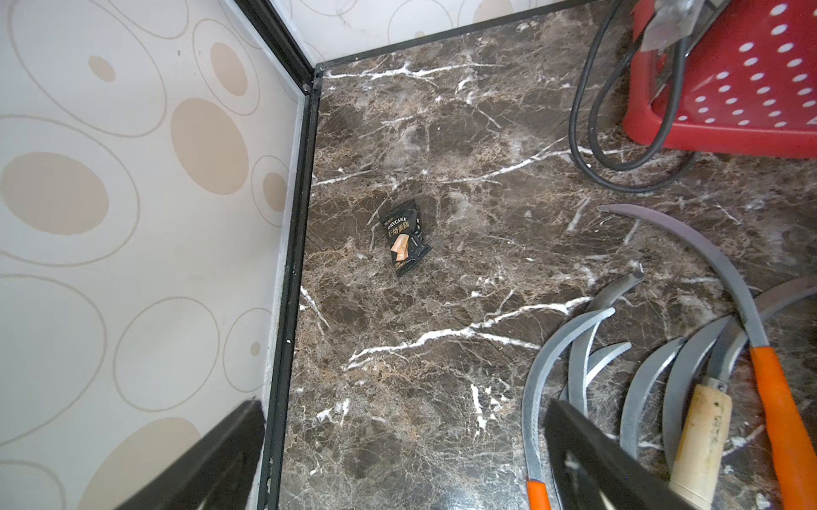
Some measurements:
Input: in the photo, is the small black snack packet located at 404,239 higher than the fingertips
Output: yes
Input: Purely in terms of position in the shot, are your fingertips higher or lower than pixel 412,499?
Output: higher
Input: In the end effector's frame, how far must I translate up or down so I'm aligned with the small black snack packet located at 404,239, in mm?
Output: down: 51 mm
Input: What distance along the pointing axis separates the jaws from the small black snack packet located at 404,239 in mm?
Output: 248 mm
